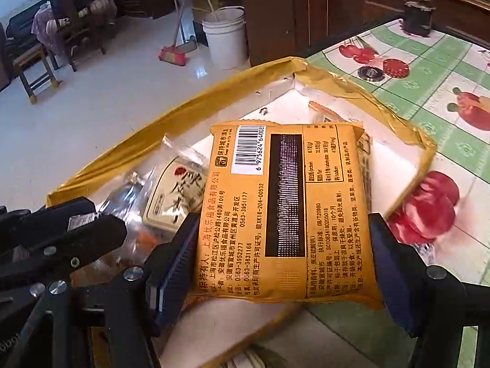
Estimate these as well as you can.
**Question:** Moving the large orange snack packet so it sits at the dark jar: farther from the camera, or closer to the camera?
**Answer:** Farther.

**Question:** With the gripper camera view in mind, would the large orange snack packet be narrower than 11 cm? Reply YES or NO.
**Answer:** YES.

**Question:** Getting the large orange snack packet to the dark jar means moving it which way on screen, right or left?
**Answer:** Right.

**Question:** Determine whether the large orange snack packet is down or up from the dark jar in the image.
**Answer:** Down.

